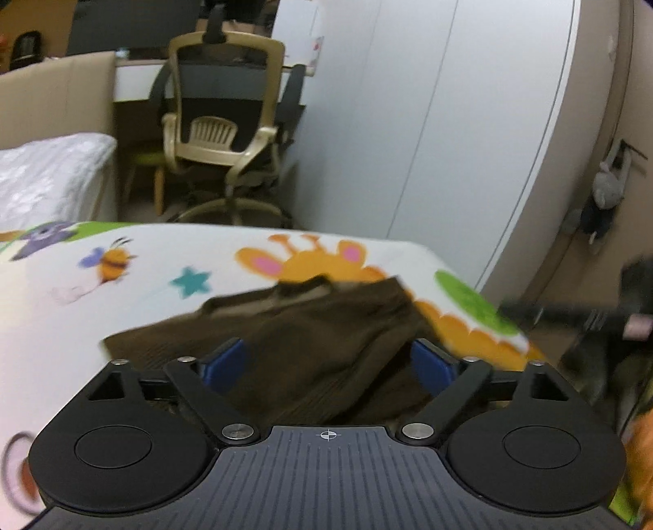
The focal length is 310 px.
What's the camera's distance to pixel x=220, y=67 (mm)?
1027
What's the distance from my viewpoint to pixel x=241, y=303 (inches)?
11.9
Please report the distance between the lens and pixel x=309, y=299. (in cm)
32.0
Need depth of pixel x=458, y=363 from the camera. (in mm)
104
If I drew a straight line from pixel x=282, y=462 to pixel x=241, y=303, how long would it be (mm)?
262
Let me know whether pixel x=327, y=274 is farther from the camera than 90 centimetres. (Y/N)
N
